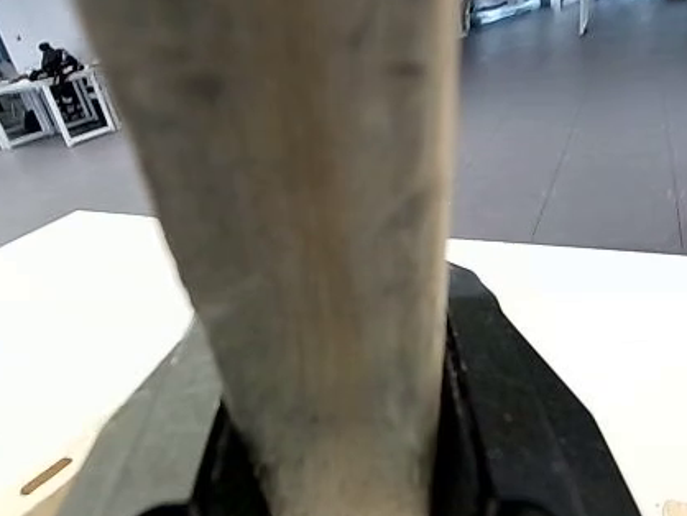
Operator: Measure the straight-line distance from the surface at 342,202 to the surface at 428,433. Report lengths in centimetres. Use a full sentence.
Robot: Taking depth into account, the surface at 342,202 and the surface at 428,433 are 3.2 centimetres apart.
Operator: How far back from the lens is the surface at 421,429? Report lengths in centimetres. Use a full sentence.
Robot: The depth of the surface at 421,429 is 6.1 centimetres.
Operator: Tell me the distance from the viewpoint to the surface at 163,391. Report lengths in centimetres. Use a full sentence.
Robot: The camera is separated from the surface at 163,391 by 6.2 centimetres.
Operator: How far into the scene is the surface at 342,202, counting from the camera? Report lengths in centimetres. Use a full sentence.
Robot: The surface at 342,202 has a depth from the camera of 4.7 centimetres.
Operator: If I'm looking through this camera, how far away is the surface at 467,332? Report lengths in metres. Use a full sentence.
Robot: The camera sees the surface at 467,332 at a depth of 0.068 metres.
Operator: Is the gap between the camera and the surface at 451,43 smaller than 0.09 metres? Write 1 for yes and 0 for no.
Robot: 1
